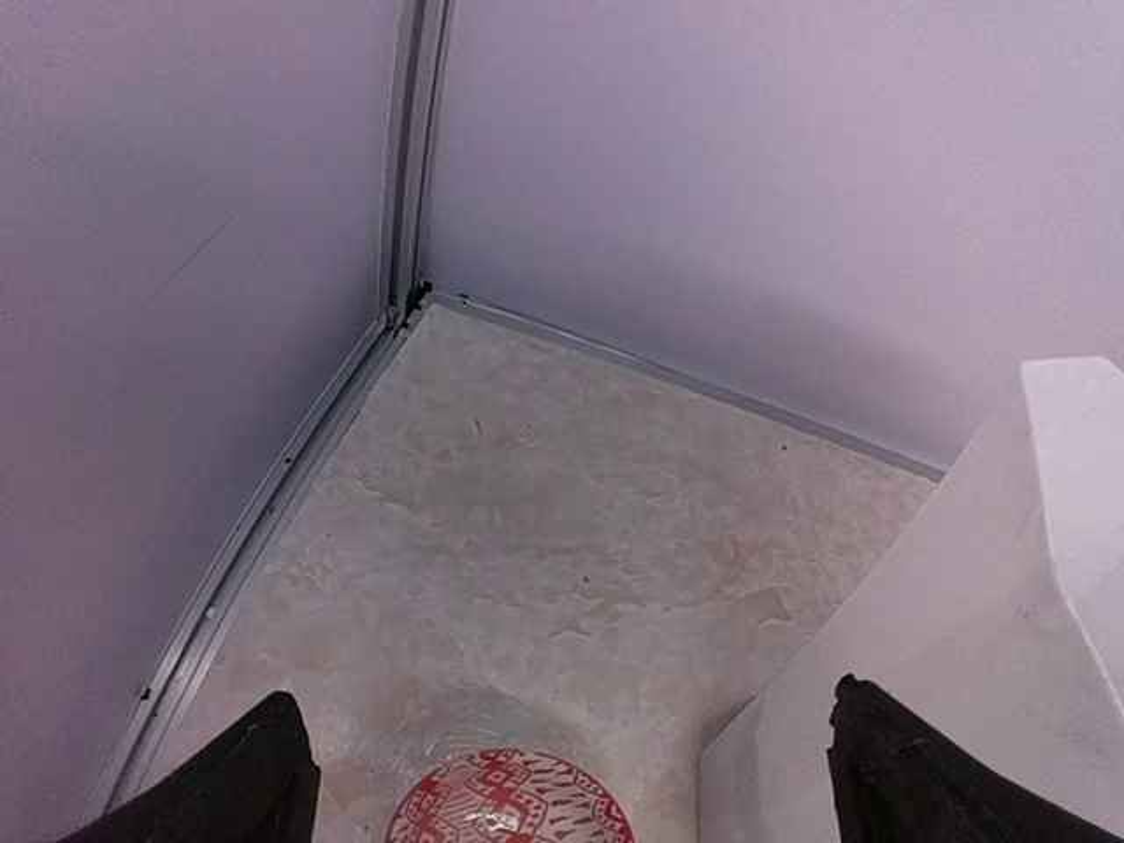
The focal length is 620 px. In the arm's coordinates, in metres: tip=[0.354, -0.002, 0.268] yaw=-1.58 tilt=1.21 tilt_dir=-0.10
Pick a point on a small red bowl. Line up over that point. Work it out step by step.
Small red bowl: pixel (506, 799)
Spot straight below the gripper: (459, 834)
Offset right in the image ≈ 0.020 m
Offset up in the image ≈ 0.016 m
Image right, in the arm's axes = (cos(yaw), sin(yaw)) = (cos(-1.58), sin(-1.58)) = (-0.009, -1.000)
Image up, in the arm's axes = (-sin(yaw), cos(yaw)) = (1.000, -0.009)
Move = offset right × image right + offset up × image up = 0.020 × (-0.009, -1.000) + 0.016 × (1.000, -0.009) = (0.016, -0.020) m
Goal = tip + move = (0.354, -0.002) + (0.016, -0.020) = (0.370, -0.022) m
Length of the move = √(0.016² + (-0.020)²) = 0.026 m
Lined up to begin with (within 0.02 m)? 0.026 ≥ 0.02, so no
